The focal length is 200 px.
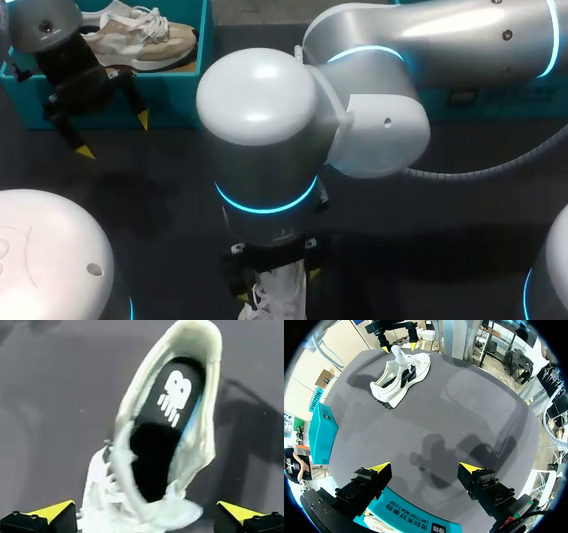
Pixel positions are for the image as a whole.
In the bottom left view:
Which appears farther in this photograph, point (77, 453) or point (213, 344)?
point (77, 453)

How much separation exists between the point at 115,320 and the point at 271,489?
357mm

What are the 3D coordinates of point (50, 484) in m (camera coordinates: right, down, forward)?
(-0.128, 0.079, 0.240)

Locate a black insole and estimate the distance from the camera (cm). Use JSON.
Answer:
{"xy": [162, 424], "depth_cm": 23.9}

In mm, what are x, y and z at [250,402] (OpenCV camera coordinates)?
(161, -37, 256)

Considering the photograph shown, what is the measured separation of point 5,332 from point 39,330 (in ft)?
0.258

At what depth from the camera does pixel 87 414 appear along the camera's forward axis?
249mm

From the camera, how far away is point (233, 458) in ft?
0.818

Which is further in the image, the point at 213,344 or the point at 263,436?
the point at 263,436

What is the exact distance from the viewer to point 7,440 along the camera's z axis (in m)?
0.243

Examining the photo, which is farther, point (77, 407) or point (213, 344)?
point (77, 407)

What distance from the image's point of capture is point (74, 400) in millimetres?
250

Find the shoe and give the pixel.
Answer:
[193,364]

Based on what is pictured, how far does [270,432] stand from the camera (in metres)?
0.254

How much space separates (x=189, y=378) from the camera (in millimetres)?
244

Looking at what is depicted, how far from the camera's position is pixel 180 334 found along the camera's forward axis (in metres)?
0.160

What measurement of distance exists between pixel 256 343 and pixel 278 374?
2.56 inches

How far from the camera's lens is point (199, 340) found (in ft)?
0.535

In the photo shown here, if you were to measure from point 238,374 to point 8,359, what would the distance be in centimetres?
36.5
